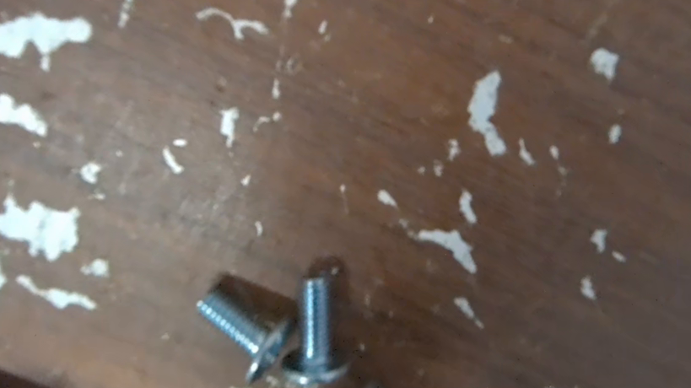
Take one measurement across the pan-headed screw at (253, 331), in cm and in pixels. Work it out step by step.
Real size ≈ 1.6 cm
Endpoints: (221, 284), (274, 362)
Size in the image = √((274 - 221)² + (362 - 284)²) = 94 px
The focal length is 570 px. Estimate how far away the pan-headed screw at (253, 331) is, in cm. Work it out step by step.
Depth = focal length × real size / size in the image = 570 × 1.6 / 94 = 9.7 cm
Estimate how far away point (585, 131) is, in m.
0.09
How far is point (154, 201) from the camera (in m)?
0.10
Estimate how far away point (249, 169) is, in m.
0.09
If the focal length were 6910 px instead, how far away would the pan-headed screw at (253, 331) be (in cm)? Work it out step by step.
Depth = focal length × real size / size in the image = 6910 × 1.6 / 94 = 117.6 cm
